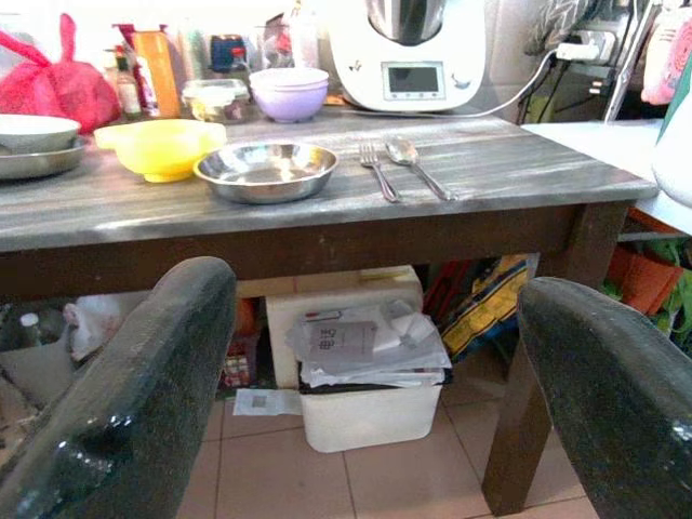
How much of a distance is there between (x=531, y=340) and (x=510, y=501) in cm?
95.4

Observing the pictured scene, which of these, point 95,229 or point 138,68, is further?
point 138,68

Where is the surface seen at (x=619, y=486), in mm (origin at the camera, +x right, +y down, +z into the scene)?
(42, 36, 68)

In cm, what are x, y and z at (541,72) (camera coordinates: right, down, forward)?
(44.5, -42.9, 101.6)

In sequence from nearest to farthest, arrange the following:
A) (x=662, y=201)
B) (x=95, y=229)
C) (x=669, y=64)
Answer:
(x=95, y=229) < (x=662, y=201) < (x=669, y=64)

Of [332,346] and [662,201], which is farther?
[332,346]

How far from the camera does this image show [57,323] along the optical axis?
3.335 feet

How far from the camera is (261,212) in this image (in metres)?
0.449

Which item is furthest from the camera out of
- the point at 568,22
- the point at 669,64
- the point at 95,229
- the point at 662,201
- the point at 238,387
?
the point at 238,387

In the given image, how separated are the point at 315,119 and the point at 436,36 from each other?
289 millimetres

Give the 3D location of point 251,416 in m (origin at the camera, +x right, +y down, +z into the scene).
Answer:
(-0.253, 0.411, 1.129)

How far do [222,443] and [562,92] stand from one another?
1.142 metres

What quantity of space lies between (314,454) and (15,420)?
662 millimetres

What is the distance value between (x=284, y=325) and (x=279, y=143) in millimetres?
602

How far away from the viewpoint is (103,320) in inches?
40.36

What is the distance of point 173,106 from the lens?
0.777 meters

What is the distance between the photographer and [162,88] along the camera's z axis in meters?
0.757

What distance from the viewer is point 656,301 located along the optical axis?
1044 mm

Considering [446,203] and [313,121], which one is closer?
[446,203]

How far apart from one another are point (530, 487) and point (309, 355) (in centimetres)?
56.2

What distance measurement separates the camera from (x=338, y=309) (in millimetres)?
1062

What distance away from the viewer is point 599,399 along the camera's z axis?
72mm

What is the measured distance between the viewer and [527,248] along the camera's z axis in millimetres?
564
